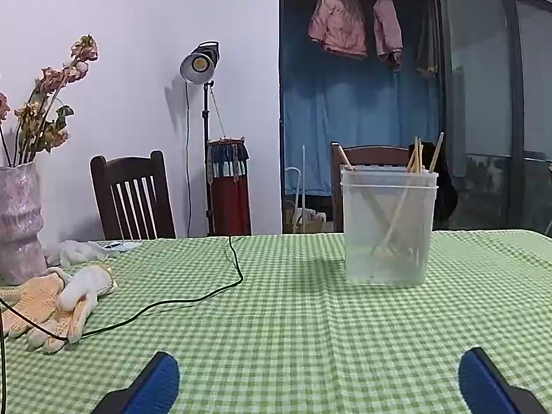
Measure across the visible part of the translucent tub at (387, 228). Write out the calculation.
Actual span ≈ 13.8 cm
Opposite edges: (343, 225), (433, 225)
Span in the image = 433 - 343 = 90 px
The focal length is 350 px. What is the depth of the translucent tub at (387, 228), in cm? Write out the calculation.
Distance = focal length * actual span / span in the image = 350 * 13.8 / 90 = 53.7 cm
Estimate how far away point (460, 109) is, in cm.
209.9
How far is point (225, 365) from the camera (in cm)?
34.1
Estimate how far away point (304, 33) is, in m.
2.77
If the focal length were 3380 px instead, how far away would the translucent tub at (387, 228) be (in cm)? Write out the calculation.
Distance = focal length * actual span / span in the image = 3380 * 13.8 / 90 = 518.3 cm
